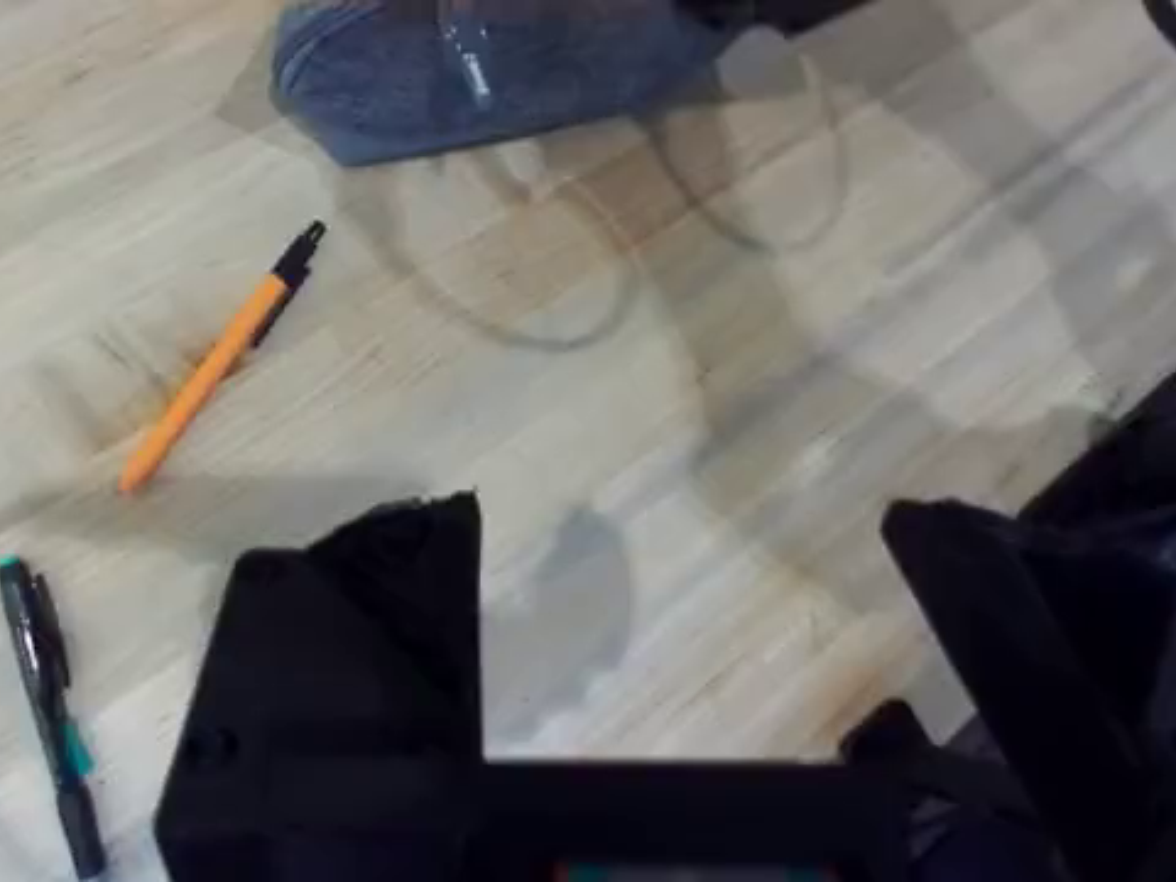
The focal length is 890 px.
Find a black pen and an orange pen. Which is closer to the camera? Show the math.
Black pen: at (25, 589), depth ≈ 35.5 cm
Orange pen: at (248, 329), depth ≈ 39.0 cm
Compare the depths: 35.5 < 39.0
Answer: black pen
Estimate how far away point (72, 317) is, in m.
0.380
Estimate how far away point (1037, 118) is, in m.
0.547
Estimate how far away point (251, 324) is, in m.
0.391
